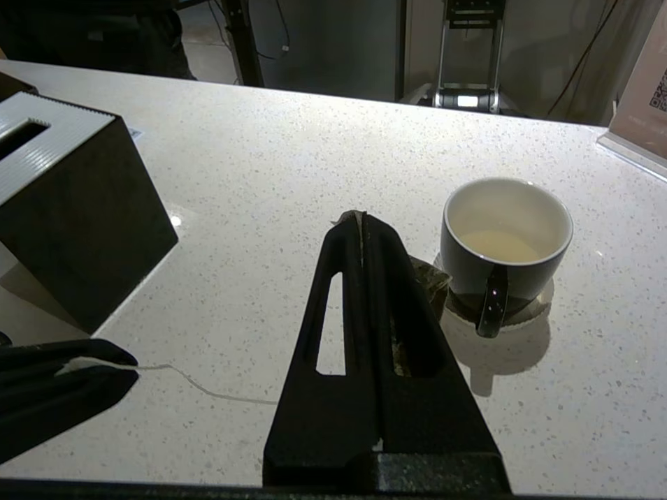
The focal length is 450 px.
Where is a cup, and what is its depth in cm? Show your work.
Pixel: (507, 228)
Edges: (450, 195), (540, 290)
Apparent span = √((540 − 450)² + (290 − 195)²) = 131 px
Real span ≈ 9.5 cm
Distance from the camera = focal length × real span / apparent span = 450 × 9.5 / 131 = 32.6 cm
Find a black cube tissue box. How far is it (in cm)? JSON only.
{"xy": [31, 181], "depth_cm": 32.6}
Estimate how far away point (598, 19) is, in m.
1.378
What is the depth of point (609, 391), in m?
0.329
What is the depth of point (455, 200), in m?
0.343
